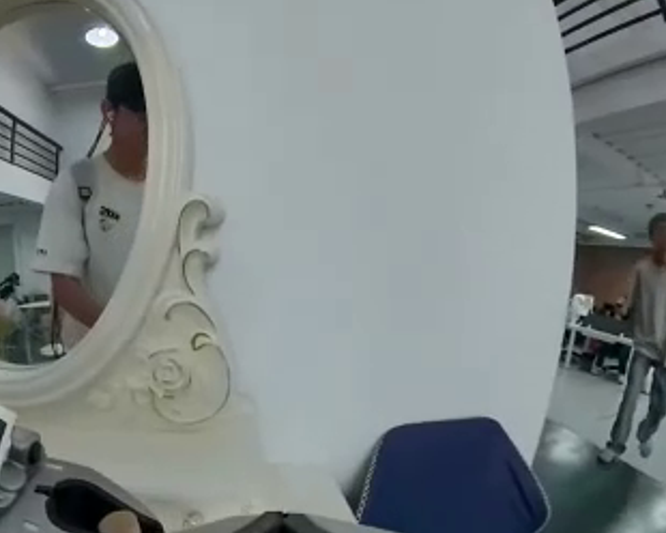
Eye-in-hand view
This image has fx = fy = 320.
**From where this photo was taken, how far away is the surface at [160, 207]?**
383mm.

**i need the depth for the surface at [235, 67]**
428mm.

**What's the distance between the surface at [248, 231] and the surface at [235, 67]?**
230mm.

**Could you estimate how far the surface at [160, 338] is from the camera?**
381mm.

